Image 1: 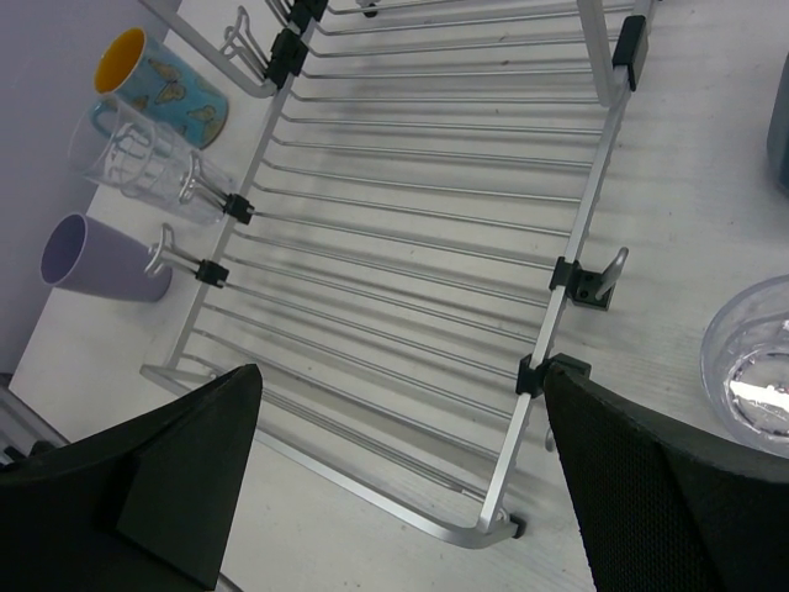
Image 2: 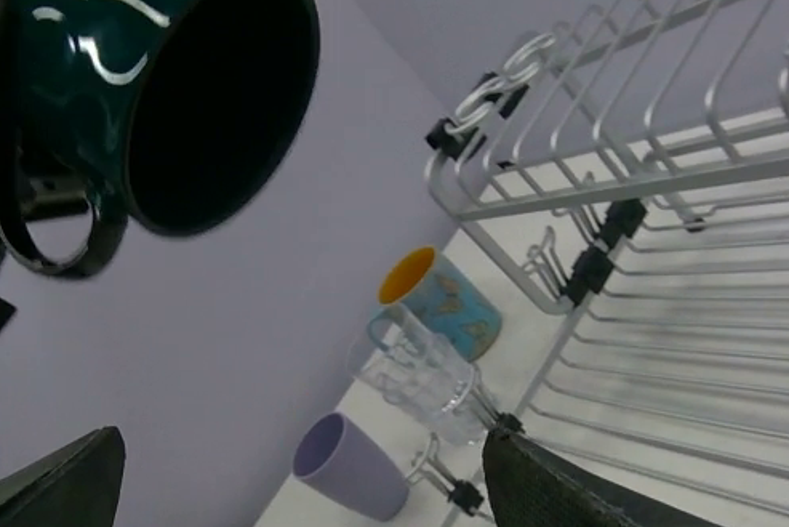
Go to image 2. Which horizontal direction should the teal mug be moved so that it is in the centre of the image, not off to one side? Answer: right
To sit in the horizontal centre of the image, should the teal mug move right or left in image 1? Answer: right
